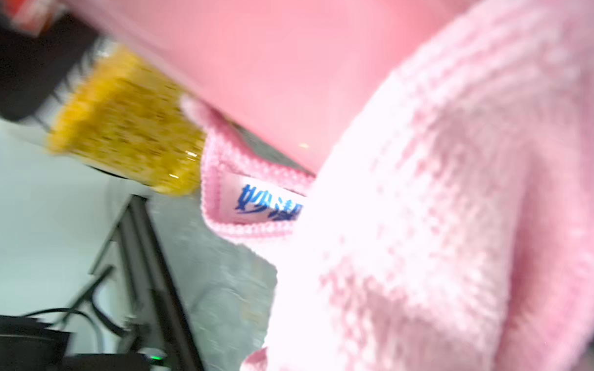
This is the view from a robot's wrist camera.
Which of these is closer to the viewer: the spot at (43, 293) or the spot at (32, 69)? The spot at (32, 69) is closer to the camera.
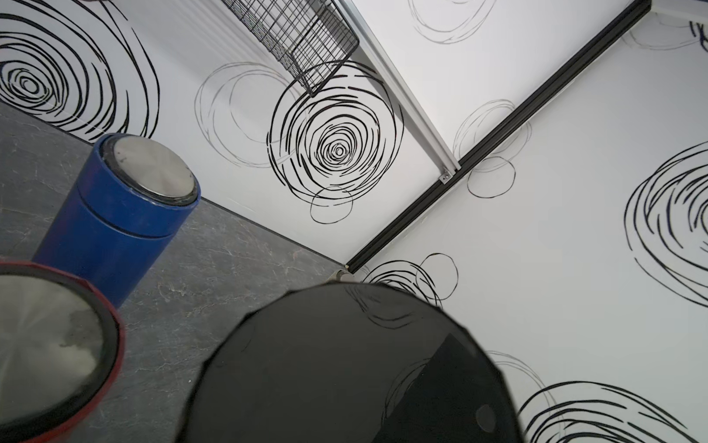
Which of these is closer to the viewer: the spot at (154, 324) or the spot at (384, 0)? The spot at (154, 324) is closer to the camera.
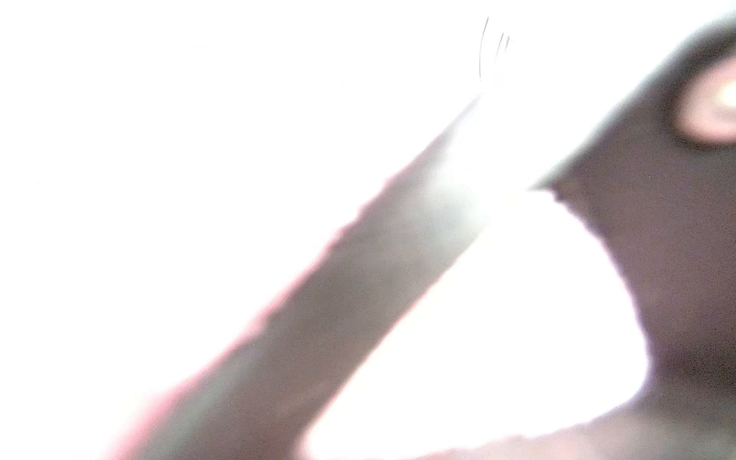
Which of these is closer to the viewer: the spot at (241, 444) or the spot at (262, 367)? The spot at (241, 444) is closer to the camera.
